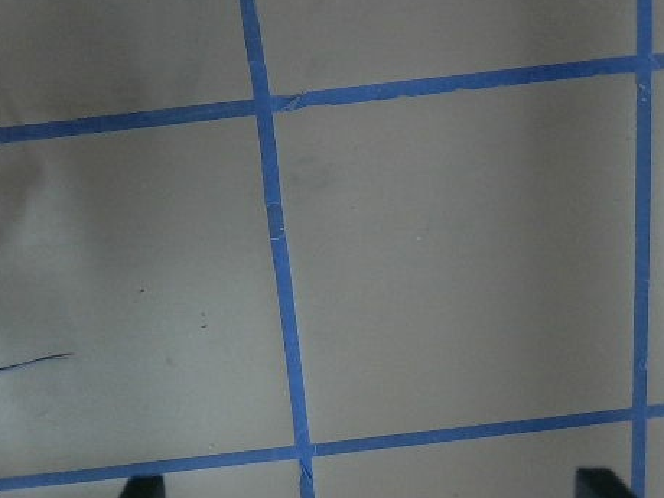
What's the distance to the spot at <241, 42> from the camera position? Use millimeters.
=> ~406mm
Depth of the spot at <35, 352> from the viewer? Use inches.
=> ~17.6in
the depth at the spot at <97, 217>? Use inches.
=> ~16.8in
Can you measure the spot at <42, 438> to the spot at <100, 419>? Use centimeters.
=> ~4.3cm
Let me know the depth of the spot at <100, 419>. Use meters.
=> ~0.462m
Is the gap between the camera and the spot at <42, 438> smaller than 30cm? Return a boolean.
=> false
